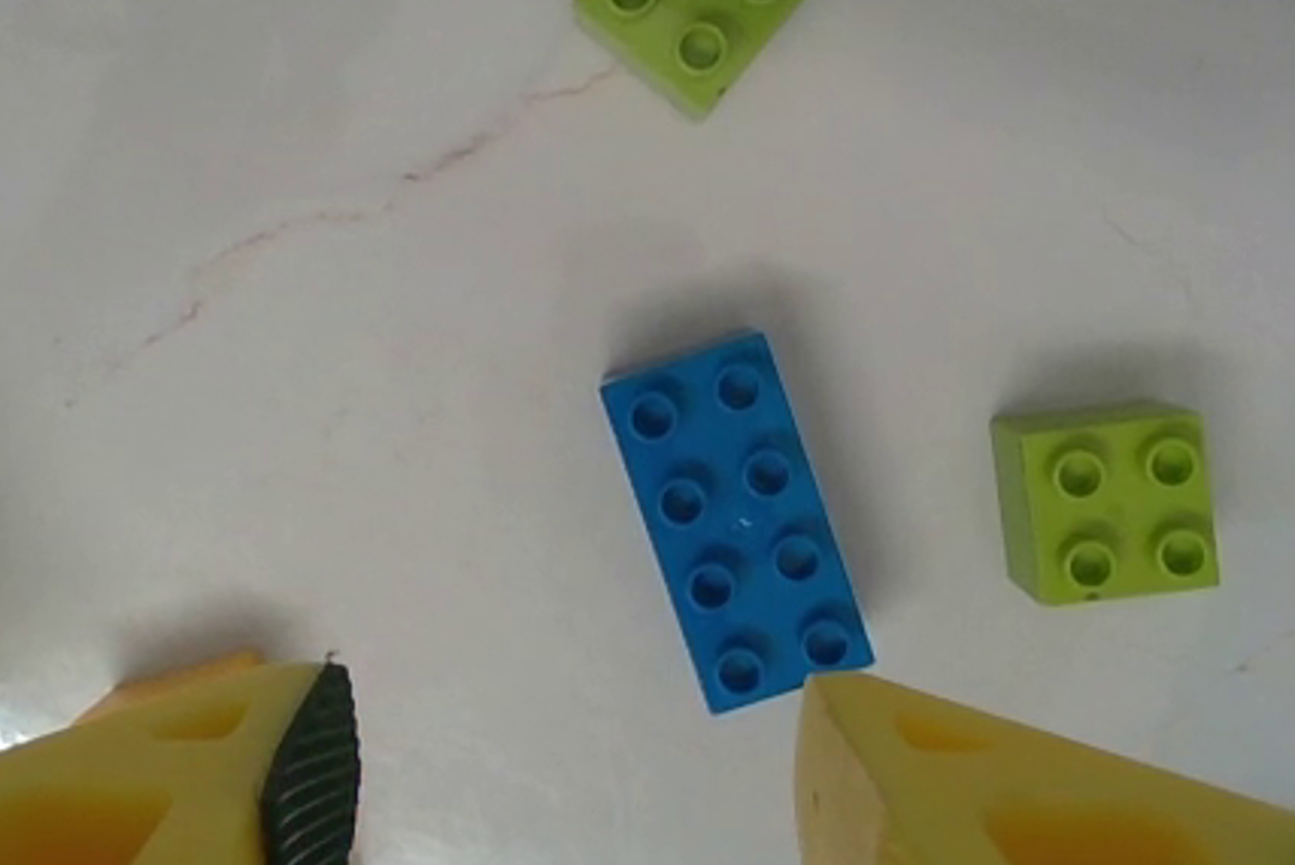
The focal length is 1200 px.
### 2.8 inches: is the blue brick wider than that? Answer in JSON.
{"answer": false}

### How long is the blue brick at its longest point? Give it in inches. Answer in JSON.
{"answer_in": 2.5}

